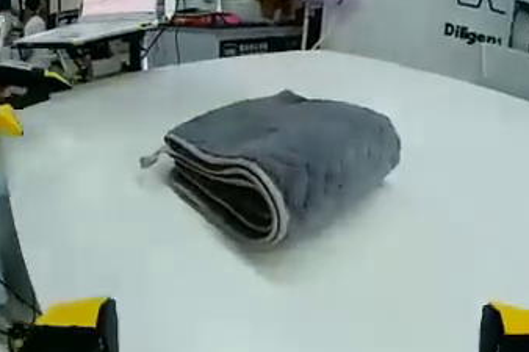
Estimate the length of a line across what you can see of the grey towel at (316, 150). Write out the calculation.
Real size ~ 20.8 cm
Edge pixels: (185, 198), (391, 123)
Size in pixels = sqrt((391 - 185)**2 + (198 - 123)**2) = 219 px
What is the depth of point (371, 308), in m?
0.192
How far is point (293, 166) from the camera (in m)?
0.223
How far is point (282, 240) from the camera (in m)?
0.252
